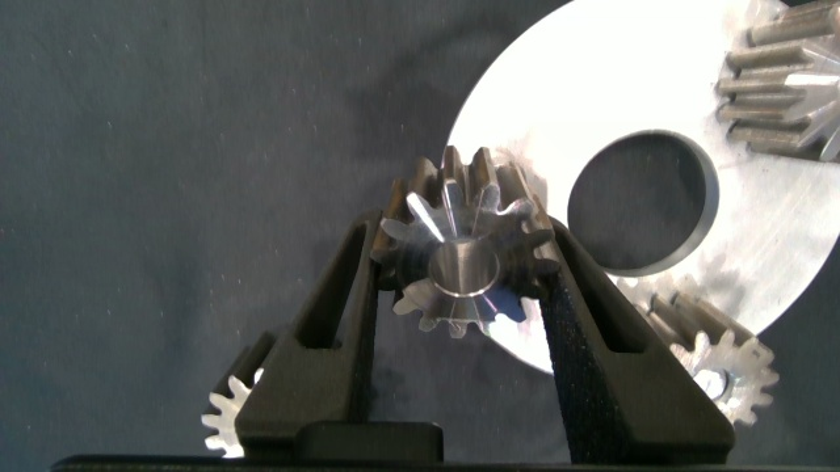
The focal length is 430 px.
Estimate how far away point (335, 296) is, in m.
0.091
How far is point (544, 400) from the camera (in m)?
0.179
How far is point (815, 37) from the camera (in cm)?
11.0
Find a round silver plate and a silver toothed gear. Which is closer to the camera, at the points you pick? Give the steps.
Round silver plate: at (605, 78), depth ≈ 13.3 cm
Silver toothed gear: at (465, 247), depth ≈ 9.9 cm
Compare the depths: 9.9 < 13.3
Closer: silver toothed gear
